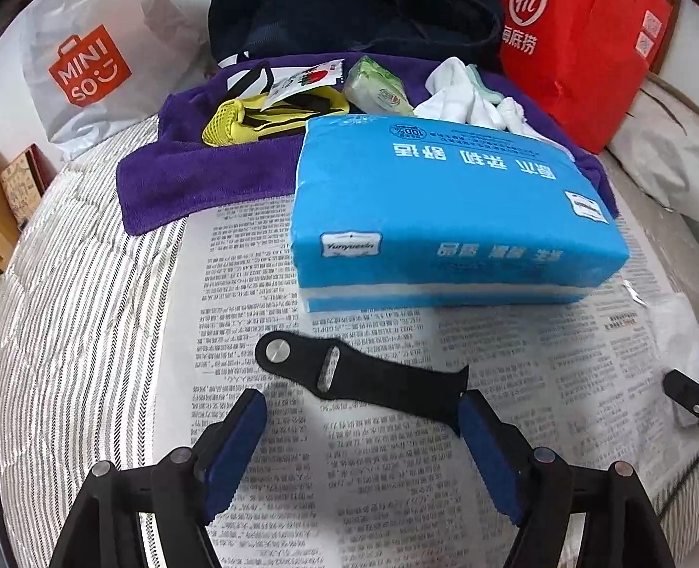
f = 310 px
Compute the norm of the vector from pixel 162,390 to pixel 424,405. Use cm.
12.0 centimeters

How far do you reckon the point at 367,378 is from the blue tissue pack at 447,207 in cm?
7.5 centimeters

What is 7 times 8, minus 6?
50

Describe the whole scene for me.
A flat black piece with a round metal stud and a slot lies on printed paper, between the two jaws of a gripper. Behind it is a blue plastic-wrapped pack, with a purple cloth holding a yellow item and some small packets. Around the back are a white bag with an orange-red logo, a dark fabric item and a red bag, and a striped cloth covers the left side.

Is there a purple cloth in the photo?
Yes, a purple cloth is spread out near the back.

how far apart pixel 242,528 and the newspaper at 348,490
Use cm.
4.7 centimeters

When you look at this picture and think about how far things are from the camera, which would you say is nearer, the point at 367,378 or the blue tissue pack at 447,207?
The blue tissue pack

